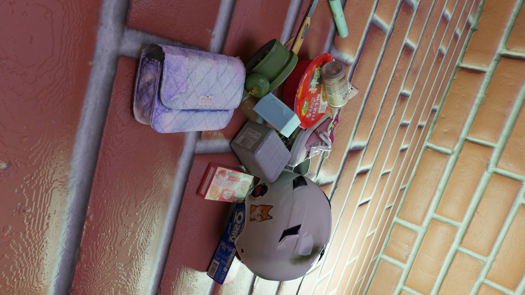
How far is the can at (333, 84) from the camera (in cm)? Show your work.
Opposite edges: (331, 61), (339, 108)
Real size ≈ 11.6 cm
Size in pixels = √((339 − 331)² + (108 − 61)²) = 48 px
Focal length ≈ 380 px
Distance = focal length × real size ÷ size in pixels = 380 × 11.6 ÷ 48 = 91.8 cm
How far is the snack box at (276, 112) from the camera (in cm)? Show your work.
Opposite edges: (259, 100), (295, 129)
Real size ≈ 10.0 cm
Size in pixels = √((295 − 259)² + (129 − 100)²) = 46 px
Distance = focal length × real size ÷ size in pixels = 380 × 10.0 ÷ 46 = 82.6 cm
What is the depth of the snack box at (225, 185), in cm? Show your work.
Opposite edges: (205, 172), (253, 186)
Real size ≈ 11.2 cm
Size in pixels = √((253 − 205)² + (186 − 172)²) = 50 px
Distance = focal length × real size ÷ size in pixels = 380 × 11.2 ÷ 50 = 85.1 cm
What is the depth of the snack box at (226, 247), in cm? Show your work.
Opposite edges: (244, 204), (212, 279)
Real size ≈ 20.5 cm
Size in pixels = √((244 − 212)² + (279 − 204)²) = 82 px
Distance = focal length × real size ÷ size in pixels = 380 × 20.5 ÷ 82 = 95.0 cm
